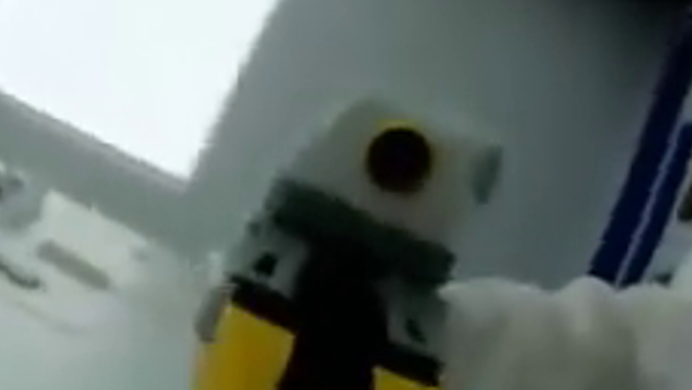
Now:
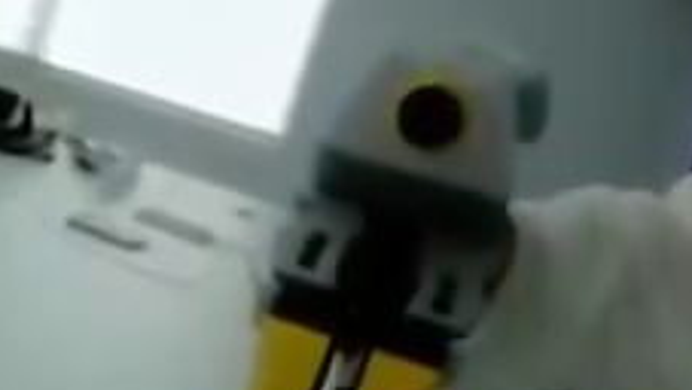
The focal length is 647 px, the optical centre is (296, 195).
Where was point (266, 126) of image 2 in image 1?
[175, 170]
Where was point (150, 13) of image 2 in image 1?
[77, 39]
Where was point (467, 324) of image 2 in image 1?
moved
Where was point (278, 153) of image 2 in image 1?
[185, 199]
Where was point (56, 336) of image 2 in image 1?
out of view
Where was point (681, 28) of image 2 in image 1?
[598, 122]
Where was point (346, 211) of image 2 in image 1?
moved
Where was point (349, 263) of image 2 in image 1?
moved
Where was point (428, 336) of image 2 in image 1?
moved
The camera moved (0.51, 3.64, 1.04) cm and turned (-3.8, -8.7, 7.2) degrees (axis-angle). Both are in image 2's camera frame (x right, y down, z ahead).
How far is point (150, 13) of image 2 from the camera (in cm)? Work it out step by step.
Match in image 1: (77, 39)
Lens distortion: too large to triangulate
Depth by eye ≈ 244.7 cm
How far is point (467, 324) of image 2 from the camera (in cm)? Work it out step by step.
Match in image 1: it moved, so can't triangulate
Depth by eye ≈ 20.6 cm
